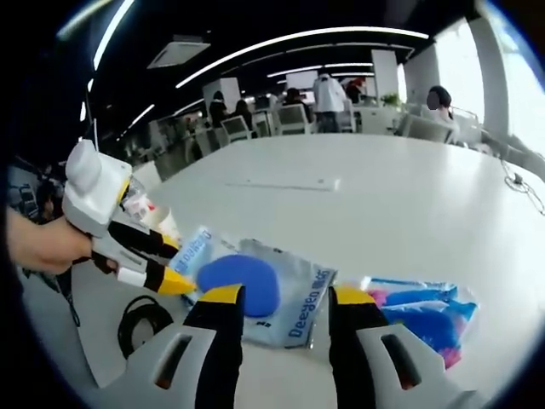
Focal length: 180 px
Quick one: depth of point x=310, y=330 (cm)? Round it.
13 cm
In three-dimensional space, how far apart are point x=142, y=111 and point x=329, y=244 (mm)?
5820 mm
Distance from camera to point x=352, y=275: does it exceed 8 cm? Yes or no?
yes
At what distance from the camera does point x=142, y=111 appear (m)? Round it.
3.37 m
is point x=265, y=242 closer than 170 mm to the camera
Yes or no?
no
